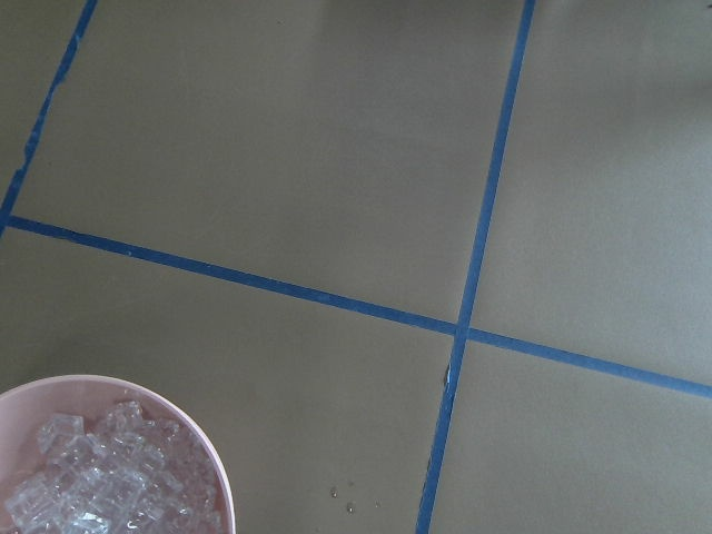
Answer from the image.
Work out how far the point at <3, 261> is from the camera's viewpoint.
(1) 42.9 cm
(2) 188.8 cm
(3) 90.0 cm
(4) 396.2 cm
(1)
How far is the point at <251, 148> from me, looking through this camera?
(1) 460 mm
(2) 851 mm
(1)
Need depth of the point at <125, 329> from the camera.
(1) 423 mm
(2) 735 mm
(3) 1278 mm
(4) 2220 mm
(1)
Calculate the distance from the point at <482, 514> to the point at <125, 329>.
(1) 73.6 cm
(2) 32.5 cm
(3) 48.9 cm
(2)
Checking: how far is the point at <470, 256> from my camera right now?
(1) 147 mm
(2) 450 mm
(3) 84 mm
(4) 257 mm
(2)
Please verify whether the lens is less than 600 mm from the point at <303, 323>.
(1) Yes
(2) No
(1)
